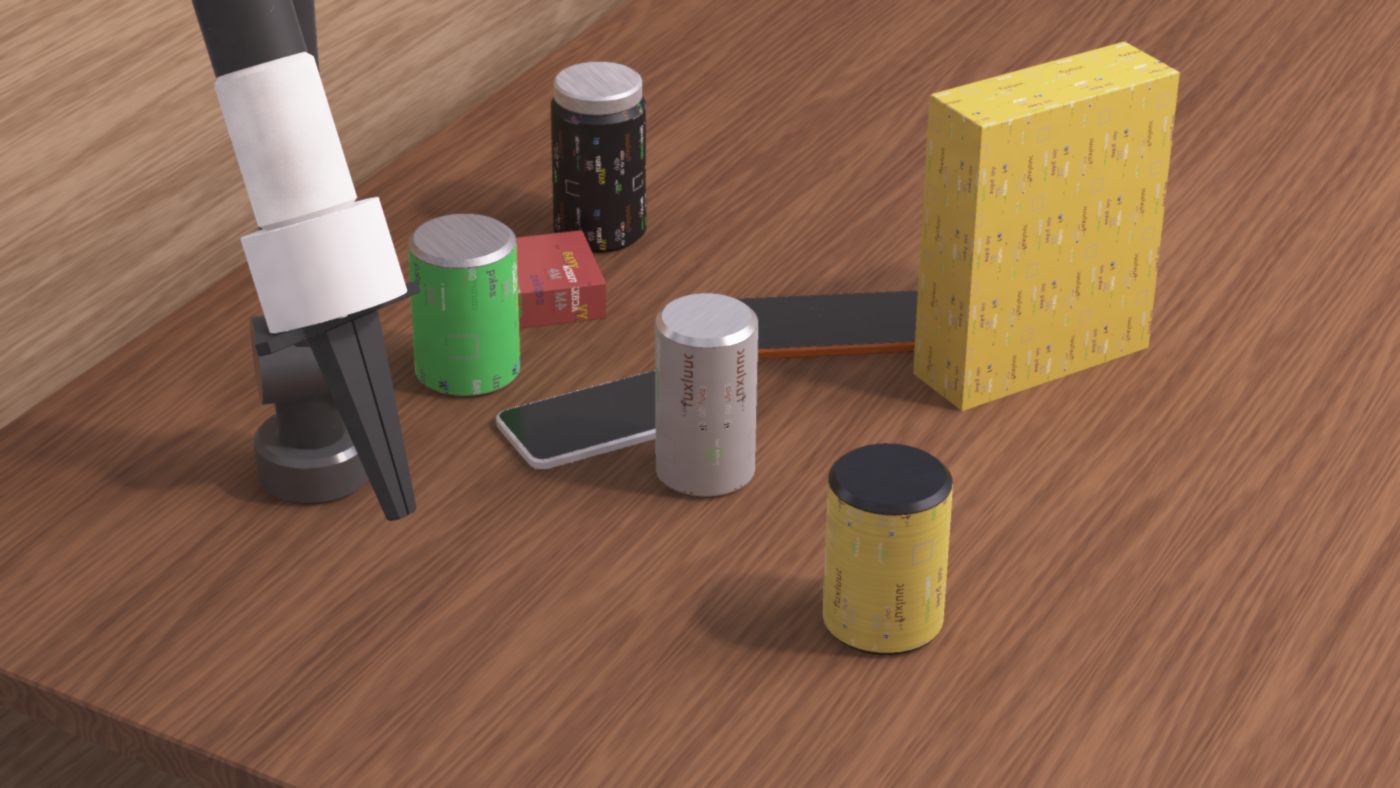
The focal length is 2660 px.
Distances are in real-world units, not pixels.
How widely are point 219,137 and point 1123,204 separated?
735 mm

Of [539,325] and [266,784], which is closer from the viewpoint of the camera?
[266,784]

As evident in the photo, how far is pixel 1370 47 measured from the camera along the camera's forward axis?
2.365 m

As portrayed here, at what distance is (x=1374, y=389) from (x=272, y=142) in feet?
3.056

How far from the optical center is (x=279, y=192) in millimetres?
1244

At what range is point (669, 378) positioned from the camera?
1.707 metres

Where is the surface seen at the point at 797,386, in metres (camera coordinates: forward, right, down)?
(1.869, 0.069, -0.005)

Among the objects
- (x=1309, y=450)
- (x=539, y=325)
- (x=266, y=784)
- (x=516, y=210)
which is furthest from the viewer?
(x=516, y=210)

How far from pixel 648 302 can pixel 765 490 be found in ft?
0.858

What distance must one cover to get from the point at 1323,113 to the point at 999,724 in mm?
893

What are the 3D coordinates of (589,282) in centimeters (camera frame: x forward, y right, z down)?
(193.1, -8.0, -8.1)

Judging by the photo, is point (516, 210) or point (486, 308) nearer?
point (486, 308)

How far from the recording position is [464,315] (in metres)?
1.813

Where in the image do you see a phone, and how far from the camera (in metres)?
(583, 422), 1.811 metres

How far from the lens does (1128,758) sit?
1.526 metres

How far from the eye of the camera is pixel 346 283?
4.076 feet

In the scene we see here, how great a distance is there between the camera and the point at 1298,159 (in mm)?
2176

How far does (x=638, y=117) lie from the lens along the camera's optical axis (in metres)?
1.984
